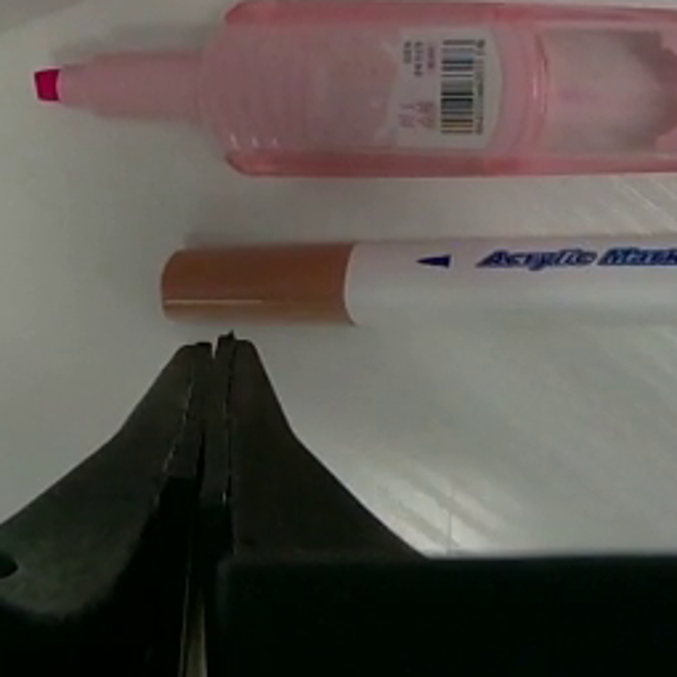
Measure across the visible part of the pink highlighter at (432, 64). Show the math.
True size ≈ 2.4 cm
Edges: (432, 3), (432, 176)
Size in the image = 176 − 3 = 173 px
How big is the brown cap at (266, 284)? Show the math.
True size ≈ 2.9 cm
Edges: (163, 284), (343, 284)
Size in the image = 343 − 163 = 180 px
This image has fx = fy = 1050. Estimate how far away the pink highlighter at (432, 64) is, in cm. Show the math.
Distance = focal length × true size / size in the image = 1050 × 2.4 / 173 = 14.6 cm
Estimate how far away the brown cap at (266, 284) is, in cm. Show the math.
Distance = focal length × true size / size in the image = 1050 × 2.9 / 180 = 16.9 cm
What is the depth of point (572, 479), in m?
0.163
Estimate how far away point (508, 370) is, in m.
0.163
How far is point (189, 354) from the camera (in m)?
0.138
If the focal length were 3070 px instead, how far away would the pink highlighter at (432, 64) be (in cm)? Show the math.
Distance = focal length × true size / size in the image = 3070 × 2.4 / 173 = 42.6 cm
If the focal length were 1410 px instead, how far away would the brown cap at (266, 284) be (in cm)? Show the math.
Distance = focal length × true size / size in the image = 1410 × 2.9 / 180 = 22.7 cm
